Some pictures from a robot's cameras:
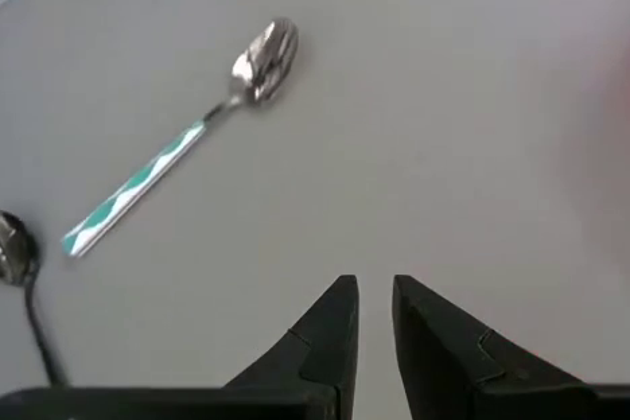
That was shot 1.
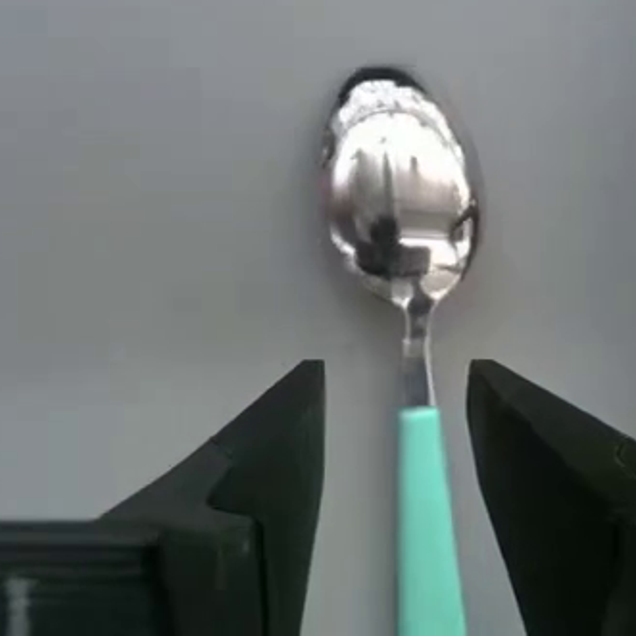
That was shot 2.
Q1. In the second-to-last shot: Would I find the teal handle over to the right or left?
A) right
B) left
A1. B

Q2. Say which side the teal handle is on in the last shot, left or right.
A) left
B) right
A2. B

